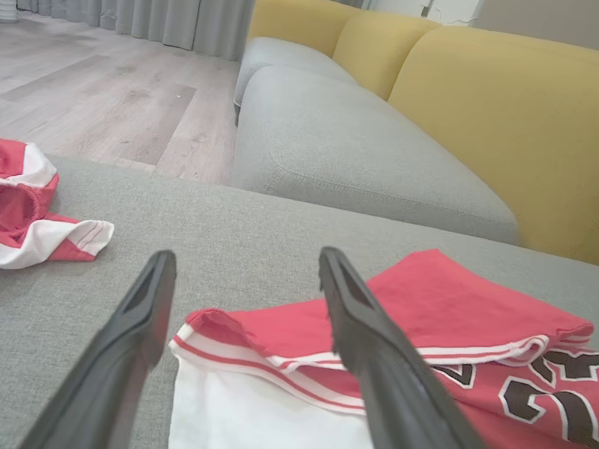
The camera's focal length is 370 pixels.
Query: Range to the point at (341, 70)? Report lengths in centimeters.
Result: 204
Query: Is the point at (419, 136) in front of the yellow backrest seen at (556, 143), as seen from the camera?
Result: no
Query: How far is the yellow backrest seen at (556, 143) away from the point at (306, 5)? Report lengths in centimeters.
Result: 229
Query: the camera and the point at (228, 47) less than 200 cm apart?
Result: no
